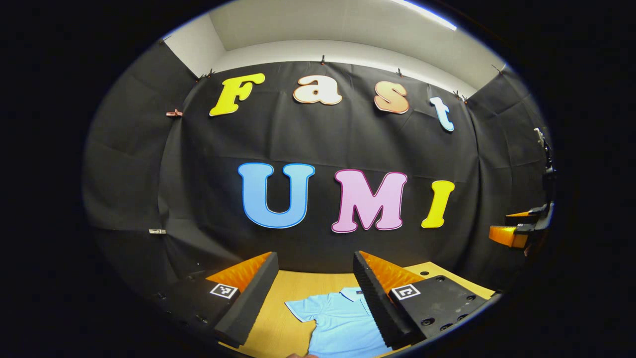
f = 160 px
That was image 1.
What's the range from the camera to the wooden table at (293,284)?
60.6 centimeters
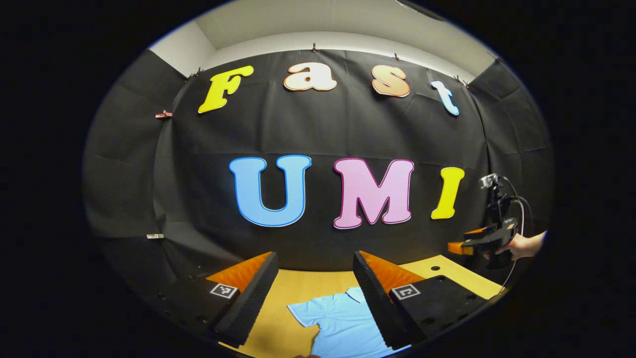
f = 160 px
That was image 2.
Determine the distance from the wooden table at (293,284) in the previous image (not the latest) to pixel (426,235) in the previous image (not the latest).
76.5 centimeters
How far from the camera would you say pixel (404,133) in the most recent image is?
60.0 centimeters
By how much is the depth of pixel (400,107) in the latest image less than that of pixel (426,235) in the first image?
10.8 centimeters
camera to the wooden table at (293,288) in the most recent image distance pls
54.2 centimeters
